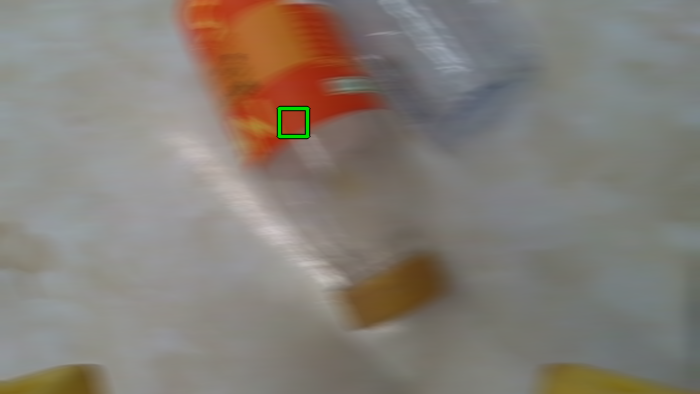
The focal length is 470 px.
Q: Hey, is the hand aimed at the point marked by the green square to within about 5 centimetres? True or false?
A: True
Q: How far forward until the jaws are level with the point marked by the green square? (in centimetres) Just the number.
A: 9.5
